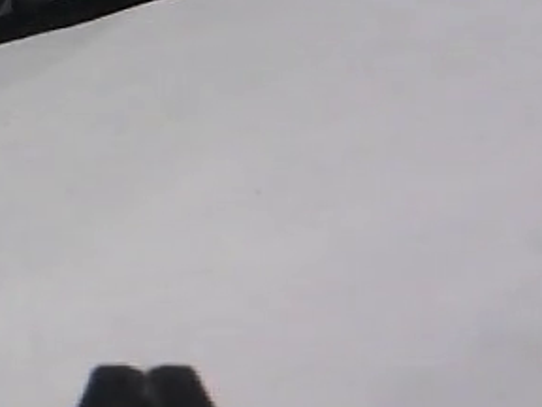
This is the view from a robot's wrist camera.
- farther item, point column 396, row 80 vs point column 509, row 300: Point column 396, row 80.
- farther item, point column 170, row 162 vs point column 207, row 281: Point column 170, row 162.
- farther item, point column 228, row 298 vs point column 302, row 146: Point column 302, row 146.
